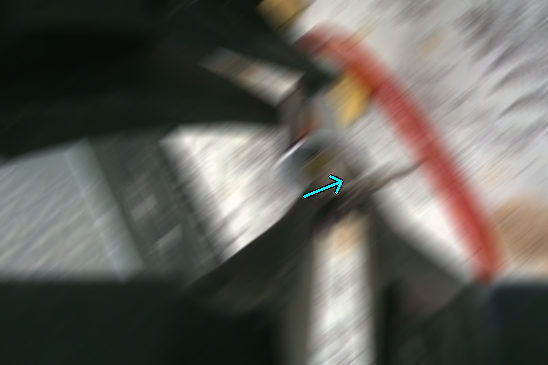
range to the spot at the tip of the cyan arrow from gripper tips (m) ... 0.009
